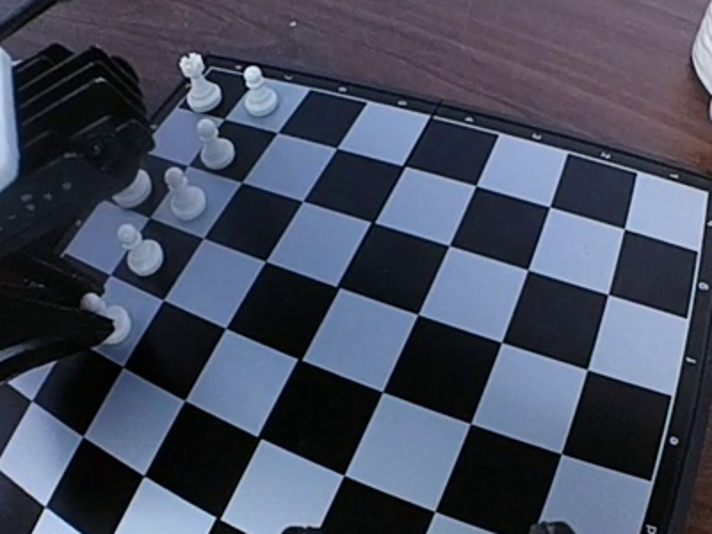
Q1. How far away does the spot at pixel (659, 73) sit from the point where this was shot?
A1. 11.4 inches

Q2. Need depth of the spot at pixel (25, 116) from the camera.
A2. 4.4 inches

Q3. Identify the one closer to the camera: the spot at pixel (582, 166) or the spot at pixel (435, 381).
A3. the spot at pixel (435, 381)

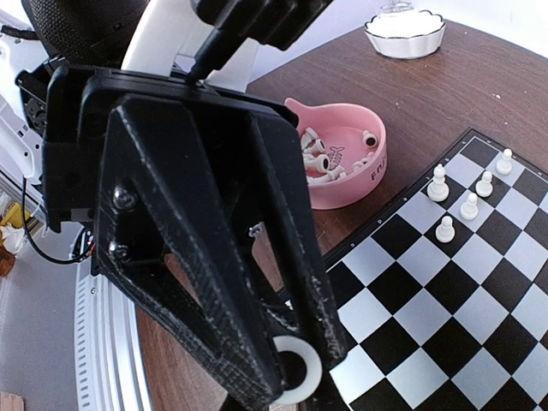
Q4. How far away does the spot at pixel (464, 44) sit from the point where this was shot?
A4. 14.8 inches

Q5. Need depth of the spot at pixel (103, 78) from the camera.
A5. 2.6 inches

Q6. Identify the one closer to the camera: the spot at pixel (506, 146) or the spot at pixel (386, 366).
A6. the spot at pixel (386, 366)

